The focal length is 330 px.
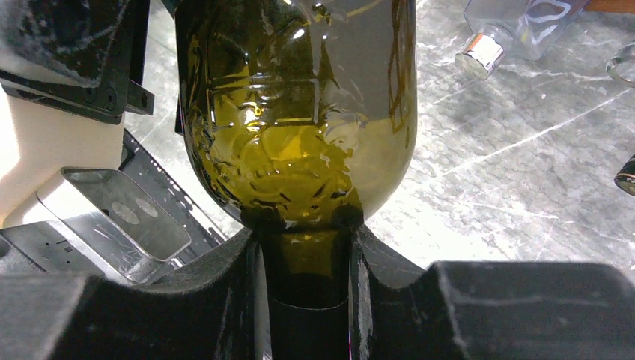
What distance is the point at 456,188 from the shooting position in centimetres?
34.2

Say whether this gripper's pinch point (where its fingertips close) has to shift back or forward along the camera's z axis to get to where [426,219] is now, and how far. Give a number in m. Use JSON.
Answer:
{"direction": "forward", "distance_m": 0.197}

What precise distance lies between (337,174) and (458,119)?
0.287m

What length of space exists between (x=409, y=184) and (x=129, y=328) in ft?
1.078

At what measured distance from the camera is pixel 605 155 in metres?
0.320

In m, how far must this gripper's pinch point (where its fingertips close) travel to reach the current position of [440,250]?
0.240

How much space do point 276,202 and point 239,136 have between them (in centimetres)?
2.3

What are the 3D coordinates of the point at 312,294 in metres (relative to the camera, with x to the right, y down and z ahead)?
(-0.004, 0.040, 0.112)

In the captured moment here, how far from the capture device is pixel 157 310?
0.047m

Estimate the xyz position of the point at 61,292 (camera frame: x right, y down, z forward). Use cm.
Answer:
(-2.7, 1.2, 3.3)

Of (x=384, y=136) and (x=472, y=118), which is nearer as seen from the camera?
(x=384, y=136)

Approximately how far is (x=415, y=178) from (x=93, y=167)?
0.973 feet

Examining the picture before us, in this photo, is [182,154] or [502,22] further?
[182,154]

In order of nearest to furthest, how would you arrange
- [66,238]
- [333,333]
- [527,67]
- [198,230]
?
[66,238], [333,333], [527,67], [198,230]

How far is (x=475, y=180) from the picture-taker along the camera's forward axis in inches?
13.35

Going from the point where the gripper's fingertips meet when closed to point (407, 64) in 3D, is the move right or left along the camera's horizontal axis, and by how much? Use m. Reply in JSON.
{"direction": "right", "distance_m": 0.033}

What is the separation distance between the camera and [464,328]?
30 millimetres

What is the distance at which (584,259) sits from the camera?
1.066 ft

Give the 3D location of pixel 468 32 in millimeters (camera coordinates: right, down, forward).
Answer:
(154, -155, 343)

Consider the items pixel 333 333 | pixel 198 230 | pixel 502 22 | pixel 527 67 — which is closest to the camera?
pixel 333 333

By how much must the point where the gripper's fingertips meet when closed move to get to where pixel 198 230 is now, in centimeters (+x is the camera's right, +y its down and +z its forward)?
(-14.3, 4.3, 23.6)

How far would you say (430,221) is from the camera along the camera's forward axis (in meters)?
0.345

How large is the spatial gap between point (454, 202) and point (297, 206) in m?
0.282

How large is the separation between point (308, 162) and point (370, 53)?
0.120ft

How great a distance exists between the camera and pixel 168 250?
0.393 ft

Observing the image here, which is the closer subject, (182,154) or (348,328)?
(348,328)

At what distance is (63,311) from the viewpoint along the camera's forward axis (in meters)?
0.033
